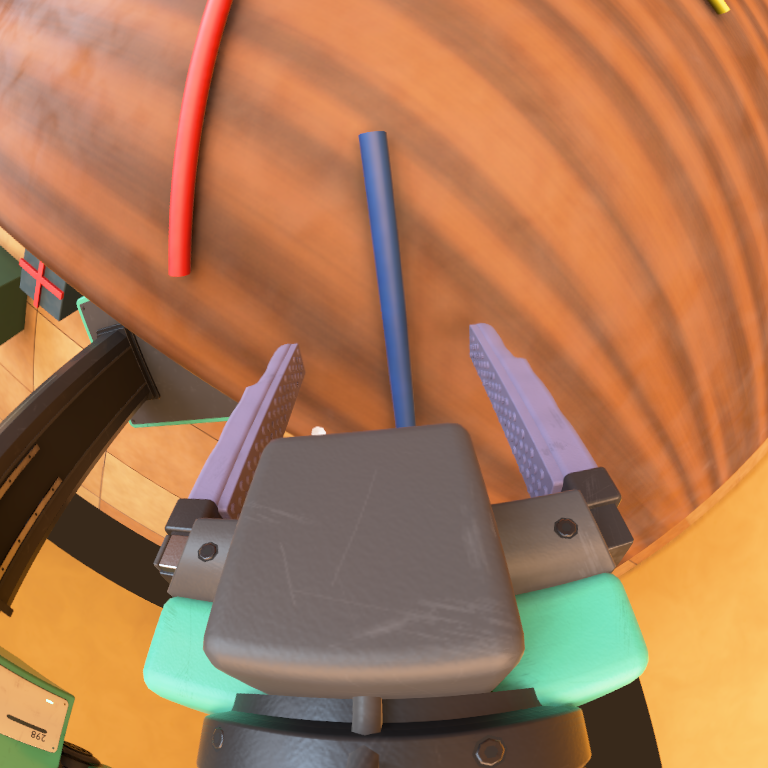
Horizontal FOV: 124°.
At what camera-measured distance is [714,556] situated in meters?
1.39

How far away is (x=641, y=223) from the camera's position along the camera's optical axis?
14.4cm

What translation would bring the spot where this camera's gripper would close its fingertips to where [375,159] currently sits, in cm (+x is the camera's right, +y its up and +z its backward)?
(-0.4, 7.6, 4.1)

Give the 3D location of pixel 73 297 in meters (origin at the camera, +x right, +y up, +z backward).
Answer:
(-0.905, 0.252, -0.730)

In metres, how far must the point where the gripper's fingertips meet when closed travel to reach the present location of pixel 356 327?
0.02

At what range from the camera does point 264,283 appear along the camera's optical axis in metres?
0.17

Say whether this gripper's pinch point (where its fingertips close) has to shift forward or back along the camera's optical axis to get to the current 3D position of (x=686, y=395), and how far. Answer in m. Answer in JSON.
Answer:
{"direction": "forward", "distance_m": 0.037}

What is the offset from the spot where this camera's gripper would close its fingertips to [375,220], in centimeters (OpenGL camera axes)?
(-0.4, 5.4, 2.6)

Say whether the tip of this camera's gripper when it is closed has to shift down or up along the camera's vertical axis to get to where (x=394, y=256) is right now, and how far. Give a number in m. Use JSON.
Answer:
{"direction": "up", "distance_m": 0.040}

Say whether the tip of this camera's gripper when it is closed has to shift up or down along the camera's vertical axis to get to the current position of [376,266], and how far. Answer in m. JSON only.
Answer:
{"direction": "up", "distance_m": 0.037}

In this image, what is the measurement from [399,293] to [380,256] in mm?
20

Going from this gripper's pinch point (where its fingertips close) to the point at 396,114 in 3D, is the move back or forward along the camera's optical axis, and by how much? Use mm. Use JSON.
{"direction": "back", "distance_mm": 44}

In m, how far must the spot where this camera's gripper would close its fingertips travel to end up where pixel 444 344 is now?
0.04

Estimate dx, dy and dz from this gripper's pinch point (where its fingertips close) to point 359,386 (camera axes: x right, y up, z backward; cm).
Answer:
(-1.4, -1.8, -3.0)

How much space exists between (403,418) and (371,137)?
142mm

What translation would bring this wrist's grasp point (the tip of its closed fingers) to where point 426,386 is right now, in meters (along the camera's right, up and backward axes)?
(0.023, -0.018, -0.030)

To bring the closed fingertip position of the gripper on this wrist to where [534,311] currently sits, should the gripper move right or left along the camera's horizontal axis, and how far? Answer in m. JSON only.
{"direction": "right", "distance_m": 0.080}

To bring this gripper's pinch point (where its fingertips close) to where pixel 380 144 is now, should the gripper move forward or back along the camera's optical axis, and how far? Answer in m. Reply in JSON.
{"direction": "back", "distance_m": 0.044}

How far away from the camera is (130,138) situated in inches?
4.64
